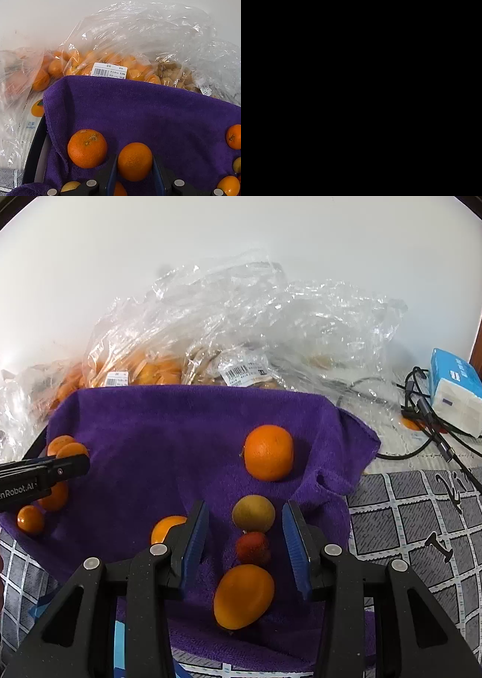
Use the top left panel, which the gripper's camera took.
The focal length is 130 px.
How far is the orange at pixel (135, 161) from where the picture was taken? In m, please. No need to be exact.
That's 0.09 m.

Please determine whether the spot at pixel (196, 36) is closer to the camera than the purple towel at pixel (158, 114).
Nope.

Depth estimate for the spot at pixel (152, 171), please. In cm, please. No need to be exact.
The camera is 10 cm from the spot at pixel (152, 171).

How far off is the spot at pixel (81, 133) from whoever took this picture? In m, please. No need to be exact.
About 0.12 m from the camera.

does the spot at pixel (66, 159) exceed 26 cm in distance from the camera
Nope.

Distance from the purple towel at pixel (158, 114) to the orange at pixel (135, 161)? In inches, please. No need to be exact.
Around 4 in, point to point.

